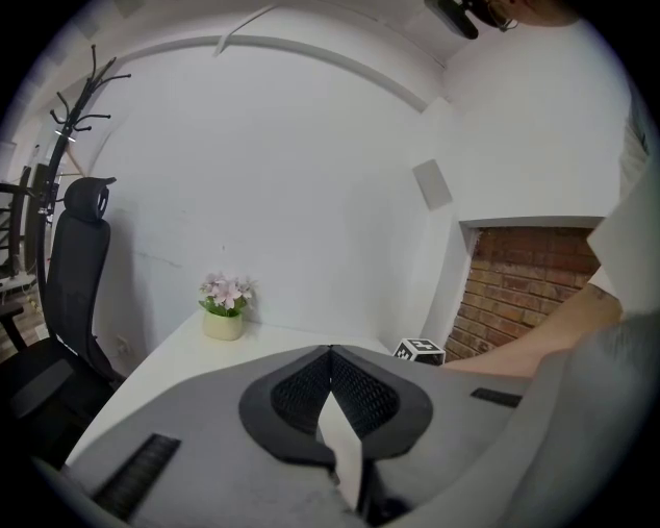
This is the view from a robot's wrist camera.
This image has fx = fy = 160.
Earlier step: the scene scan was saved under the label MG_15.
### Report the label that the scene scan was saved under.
MG_15

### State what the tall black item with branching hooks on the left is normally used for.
It is normally used for hanging up coats, hats and bags.

### Find the depth of the point at (415, 207). (in inches)
roughly 28.8 in

### What's the length of the vector from the wall at (277, 264) to the point at (287, 246)? (in inches)
roughly 3.1 in

### Can you tell if the wall at (277, 264) is more than 10 in away from the camera? True or false?
true

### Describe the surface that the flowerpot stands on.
It stands on a plain white tabletop.

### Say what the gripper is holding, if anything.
Nothing, it's empty.

### The point at (343, 259) — depth? (in inches)
roughly 25.8 in

